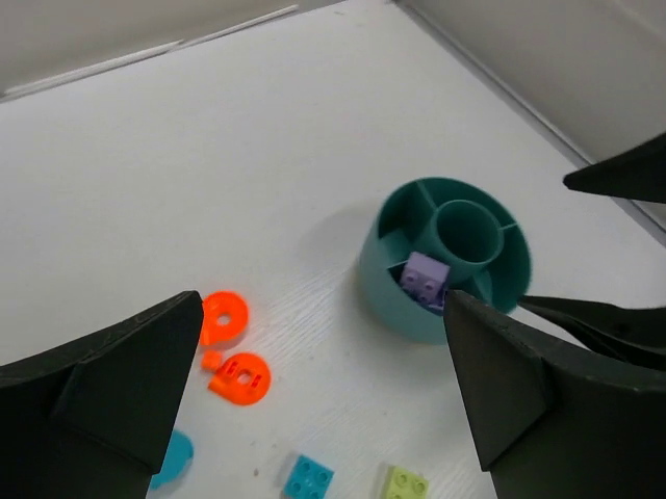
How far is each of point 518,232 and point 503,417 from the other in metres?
0.321

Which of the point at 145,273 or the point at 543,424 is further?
the point at 145,273

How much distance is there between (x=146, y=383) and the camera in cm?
10.8

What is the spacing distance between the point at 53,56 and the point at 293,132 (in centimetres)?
31.1

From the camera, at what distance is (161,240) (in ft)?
1.362

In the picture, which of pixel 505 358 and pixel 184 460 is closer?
pixel 505 358

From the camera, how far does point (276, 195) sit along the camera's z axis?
466mm

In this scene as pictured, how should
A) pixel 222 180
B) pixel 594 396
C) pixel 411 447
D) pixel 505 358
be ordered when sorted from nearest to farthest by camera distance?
pixel 594 396 < pixel 505 358 < pixel 411 447 < pixel 222 180

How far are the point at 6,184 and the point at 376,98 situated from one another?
450mm

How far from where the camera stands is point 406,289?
0.336m

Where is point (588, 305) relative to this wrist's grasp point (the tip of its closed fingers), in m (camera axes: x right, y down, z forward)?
(0.138, 0.010, 0.061)

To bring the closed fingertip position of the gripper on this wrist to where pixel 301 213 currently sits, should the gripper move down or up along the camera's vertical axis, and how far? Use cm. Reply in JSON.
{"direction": "up", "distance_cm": 6.3}

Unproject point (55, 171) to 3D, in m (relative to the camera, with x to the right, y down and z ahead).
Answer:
(-0.299, -0.090, 0.430)

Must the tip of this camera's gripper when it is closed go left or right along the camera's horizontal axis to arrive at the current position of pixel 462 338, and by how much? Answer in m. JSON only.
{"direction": "right", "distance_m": 0.046}

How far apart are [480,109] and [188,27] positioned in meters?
0.440

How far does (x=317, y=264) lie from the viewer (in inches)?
17.13

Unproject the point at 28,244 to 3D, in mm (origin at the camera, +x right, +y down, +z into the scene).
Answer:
(-296, -10, 388)

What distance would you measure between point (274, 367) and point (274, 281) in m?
0.087

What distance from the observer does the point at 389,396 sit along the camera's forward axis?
0.385m

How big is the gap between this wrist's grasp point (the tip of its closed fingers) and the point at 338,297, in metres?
0.274

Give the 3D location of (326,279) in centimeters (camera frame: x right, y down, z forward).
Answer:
(-1.0, 2.5, 42.9)

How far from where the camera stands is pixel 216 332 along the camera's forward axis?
37.0 centimetres

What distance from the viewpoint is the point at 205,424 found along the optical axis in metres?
0.346

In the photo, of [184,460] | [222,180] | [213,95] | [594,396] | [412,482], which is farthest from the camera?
[213,95]

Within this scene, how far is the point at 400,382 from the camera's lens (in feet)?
1.288
